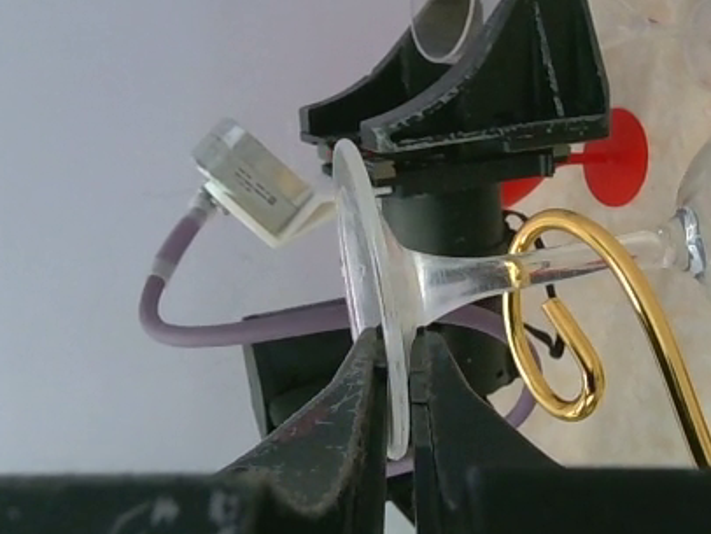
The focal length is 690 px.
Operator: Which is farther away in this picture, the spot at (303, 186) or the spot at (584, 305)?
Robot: The spot at (584, 305)
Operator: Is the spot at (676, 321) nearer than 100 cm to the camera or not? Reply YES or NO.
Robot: YES
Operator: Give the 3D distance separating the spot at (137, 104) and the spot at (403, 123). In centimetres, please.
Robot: 39.4 cm
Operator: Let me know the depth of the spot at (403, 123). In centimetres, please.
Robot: 25.7 cm
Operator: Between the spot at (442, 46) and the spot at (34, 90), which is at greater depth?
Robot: The spot at (34, 90)
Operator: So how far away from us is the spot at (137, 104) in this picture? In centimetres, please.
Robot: 58.7 cm
